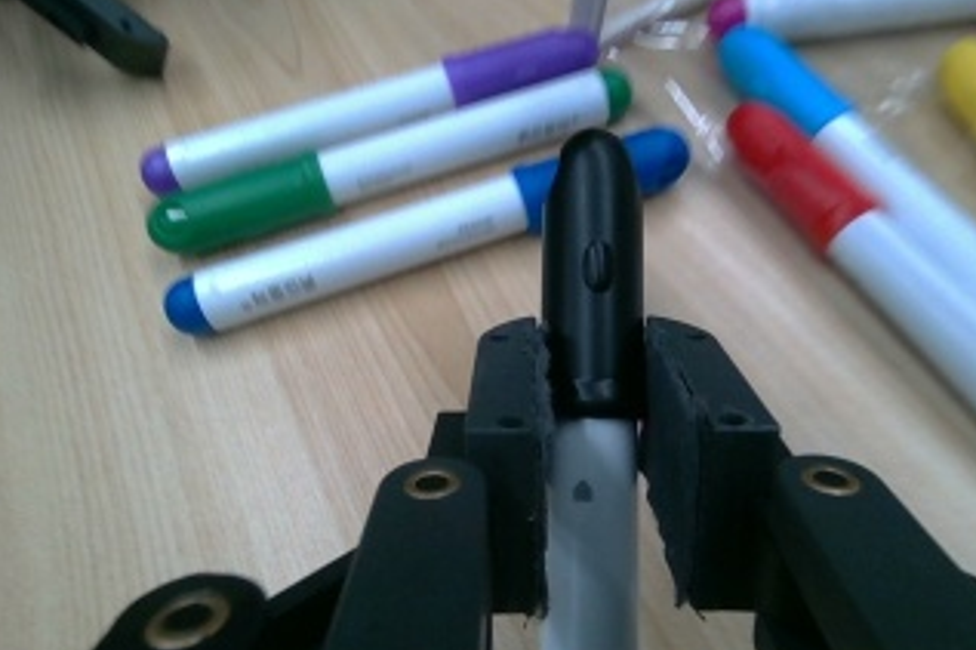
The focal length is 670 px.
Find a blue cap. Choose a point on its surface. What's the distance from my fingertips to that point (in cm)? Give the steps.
Where the fingertips would meet: at (590, 366), depth ≈ 11.2 cm
Blue cap: at (768, 72), depth ≈ 18.2 cm
Forward = object depth - fingertip depth = 18.2 - 11.2 = 7.0 cm
Right of the fingertips ≈ 5.4 cm
Down from the fingertips ≈ -7.6 cm
Straight-line distance = sqrt(forward^2 + right^2 + down^2) = sqrt(7.0^2 + 5.4^2 + (-7.6)^2) = 11.7 cm
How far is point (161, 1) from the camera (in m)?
0.25
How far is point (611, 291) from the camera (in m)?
0.10
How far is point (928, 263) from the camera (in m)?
0.15
